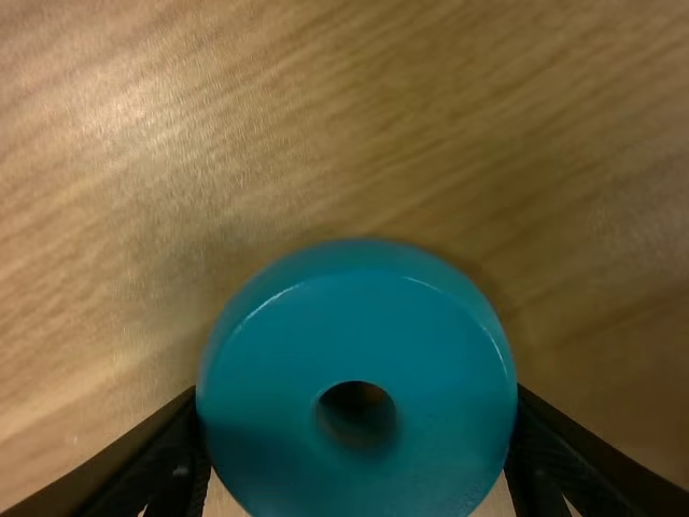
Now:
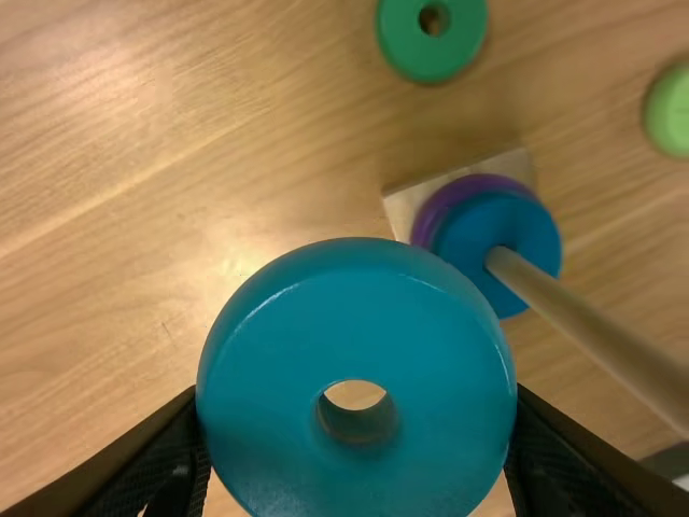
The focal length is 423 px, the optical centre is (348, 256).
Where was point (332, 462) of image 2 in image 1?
moved
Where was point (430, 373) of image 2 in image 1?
moved
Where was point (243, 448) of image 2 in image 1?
moved
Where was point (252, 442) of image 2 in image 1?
moved
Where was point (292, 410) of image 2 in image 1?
moved
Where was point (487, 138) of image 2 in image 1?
out of view
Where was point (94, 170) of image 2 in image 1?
[24, 343]
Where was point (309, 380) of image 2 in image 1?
moved
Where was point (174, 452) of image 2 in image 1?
on the gripper
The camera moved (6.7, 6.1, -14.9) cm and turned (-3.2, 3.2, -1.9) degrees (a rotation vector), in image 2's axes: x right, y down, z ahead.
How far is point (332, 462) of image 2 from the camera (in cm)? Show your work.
In image 1: it moved, so can't triangulate
Depth by eye ≈ 7.8 cm
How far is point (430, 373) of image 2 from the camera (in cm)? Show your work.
In image 1: it moved, so can't triangulate
Depth by eye ≈ 7.4 cm
